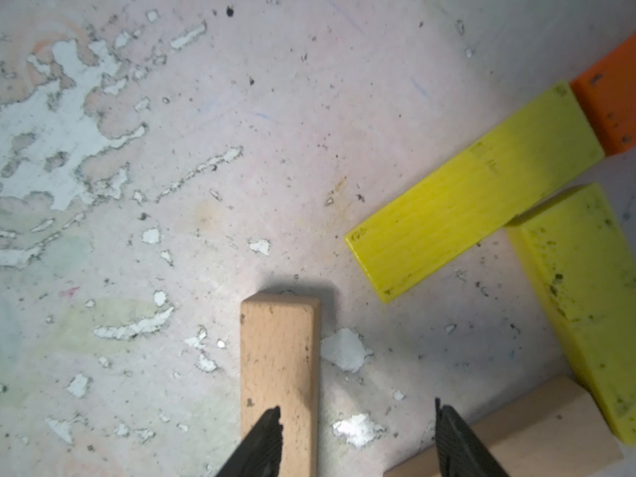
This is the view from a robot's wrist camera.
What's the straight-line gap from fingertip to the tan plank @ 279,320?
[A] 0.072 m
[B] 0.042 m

B

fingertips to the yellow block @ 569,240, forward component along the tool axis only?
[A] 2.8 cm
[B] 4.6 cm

A

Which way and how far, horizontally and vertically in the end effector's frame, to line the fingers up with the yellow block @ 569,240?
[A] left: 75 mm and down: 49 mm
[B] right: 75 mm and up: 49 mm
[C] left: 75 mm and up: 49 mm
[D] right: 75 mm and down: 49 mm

B

